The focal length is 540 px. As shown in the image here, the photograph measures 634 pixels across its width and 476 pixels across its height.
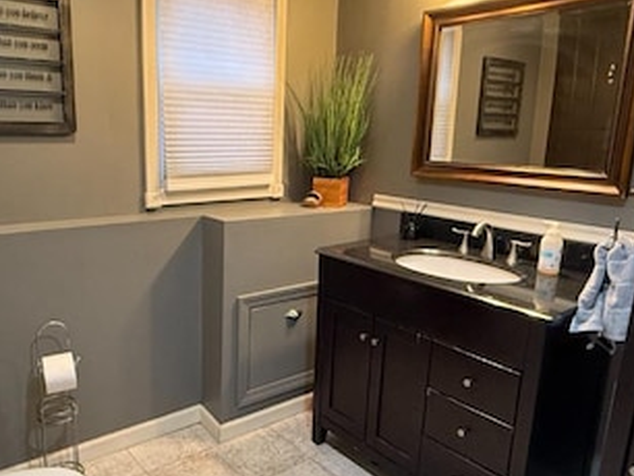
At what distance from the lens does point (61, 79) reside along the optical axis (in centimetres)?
199

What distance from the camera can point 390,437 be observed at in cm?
211

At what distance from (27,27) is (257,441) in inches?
77.3

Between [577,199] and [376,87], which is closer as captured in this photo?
[577,199]

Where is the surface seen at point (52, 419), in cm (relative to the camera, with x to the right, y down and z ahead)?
(-108, 74, 207)

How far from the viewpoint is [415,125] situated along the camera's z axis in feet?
8.37

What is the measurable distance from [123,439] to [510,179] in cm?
198

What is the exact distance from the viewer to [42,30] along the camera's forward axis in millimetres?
1922

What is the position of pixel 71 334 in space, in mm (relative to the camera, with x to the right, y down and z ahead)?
(-993, 388, 2058)

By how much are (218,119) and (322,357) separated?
1178 mm

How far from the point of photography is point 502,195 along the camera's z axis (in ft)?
7.61

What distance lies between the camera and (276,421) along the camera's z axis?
260cm

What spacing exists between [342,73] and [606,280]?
170cm

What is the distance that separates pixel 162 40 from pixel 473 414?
189 cm

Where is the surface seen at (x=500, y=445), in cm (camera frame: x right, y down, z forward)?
(57, 66, 177)

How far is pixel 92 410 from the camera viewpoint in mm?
2180

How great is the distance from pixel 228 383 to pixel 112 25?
5.23 ft

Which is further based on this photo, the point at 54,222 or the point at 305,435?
the point at 305,435

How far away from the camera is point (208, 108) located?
242cm

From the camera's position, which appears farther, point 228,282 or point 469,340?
point 228,282

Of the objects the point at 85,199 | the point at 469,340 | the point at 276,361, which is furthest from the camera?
the point at 276,361

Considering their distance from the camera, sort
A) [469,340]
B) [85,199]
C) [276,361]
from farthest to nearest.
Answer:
[276,361] → [85,199] → [469,340]

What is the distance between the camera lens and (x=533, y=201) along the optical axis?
224 cm
